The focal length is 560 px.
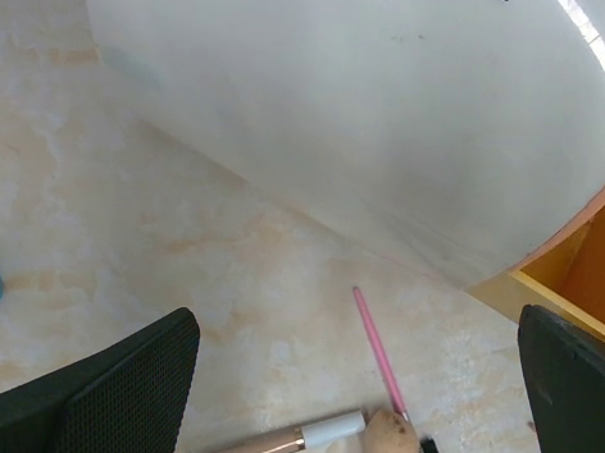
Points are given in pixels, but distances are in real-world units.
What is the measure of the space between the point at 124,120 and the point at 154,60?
0.194m

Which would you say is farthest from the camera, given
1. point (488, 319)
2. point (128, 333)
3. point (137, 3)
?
point (488, 319)

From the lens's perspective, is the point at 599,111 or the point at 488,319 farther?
the point at 488,319

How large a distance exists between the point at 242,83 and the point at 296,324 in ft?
0.693

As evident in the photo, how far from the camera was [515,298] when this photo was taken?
0.229 m

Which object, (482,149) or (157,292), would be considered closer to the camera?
(482,149)

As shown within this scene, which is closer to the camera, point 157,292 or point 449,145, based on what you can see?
point 449,145

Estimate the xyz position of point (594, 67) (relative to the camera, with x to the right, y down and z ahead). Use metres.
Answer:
(0.077, -0.042, 0.141)

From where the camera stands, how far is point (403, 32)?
14.9cm

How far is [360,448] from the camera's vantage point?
0.347m

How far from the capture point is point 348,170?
18.2 centimetres

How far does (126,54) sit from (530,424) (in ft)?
1.100

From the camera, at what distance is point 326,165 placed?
184 millimetres

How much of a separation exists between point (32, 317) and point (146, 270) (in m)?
0.069

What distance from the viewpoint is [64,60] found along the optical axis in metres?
0.365

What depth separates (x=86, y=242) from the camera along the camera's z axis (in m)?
0.349

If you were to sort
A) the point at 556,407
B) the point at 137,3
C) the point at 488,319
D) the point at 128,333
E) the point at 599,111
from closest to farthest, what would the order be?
the point at 556,407, the point at 599,111, the point at 137,3, the point at 128,333, the point at 488,319

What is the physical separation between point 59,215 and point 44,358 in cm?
8.5

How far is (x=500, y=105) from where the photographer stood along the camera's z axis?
15.3 cm

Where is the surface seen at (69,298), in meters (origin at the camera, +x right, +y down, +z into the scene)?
(-0.138, 0.044, 0.343)

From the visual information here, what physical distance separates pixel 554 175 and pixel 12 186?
31.3 centimetres

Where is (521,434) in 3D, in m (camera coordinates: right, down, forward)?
(0.149, 0.142, 0.359)

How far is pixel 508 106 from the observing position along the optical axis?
0.499ft
